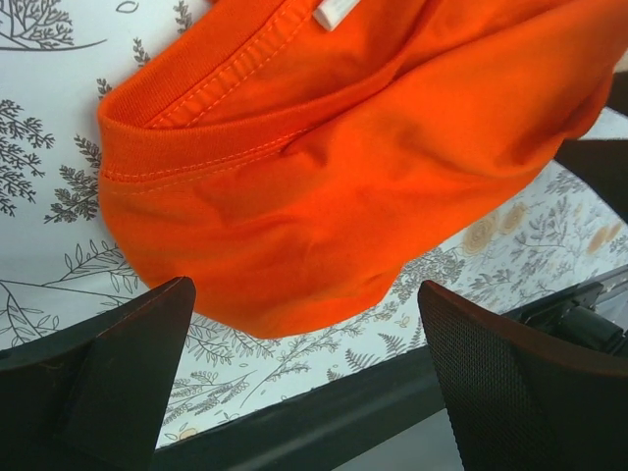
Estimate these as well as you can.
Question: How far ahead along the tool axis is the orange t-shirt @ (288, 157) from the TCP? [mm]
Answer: 51mm or so.

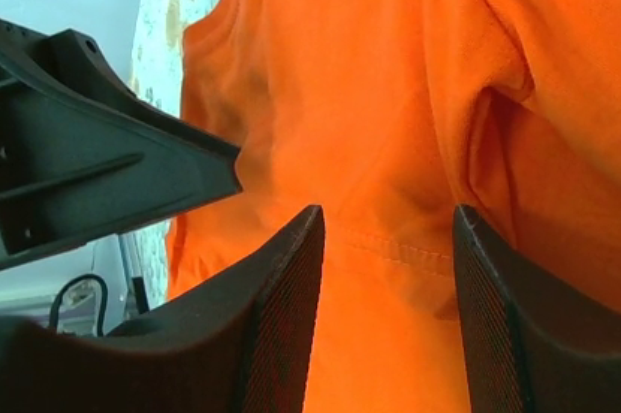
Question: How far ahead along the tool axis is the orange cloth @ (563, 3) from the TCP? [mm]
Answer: 24mm or so.

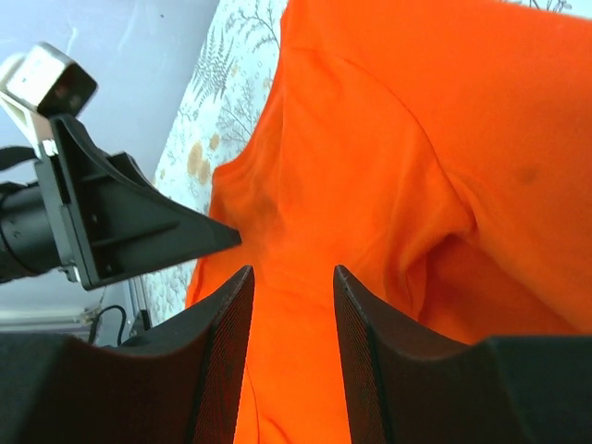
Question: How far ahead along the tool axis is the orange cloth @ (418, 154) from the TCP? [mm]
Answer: 68mm or so.

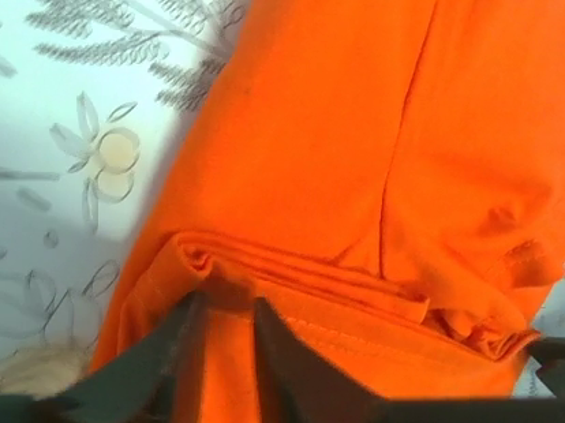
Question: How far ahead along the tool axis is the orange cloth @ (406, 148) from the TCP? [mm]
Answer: 49mm or so.

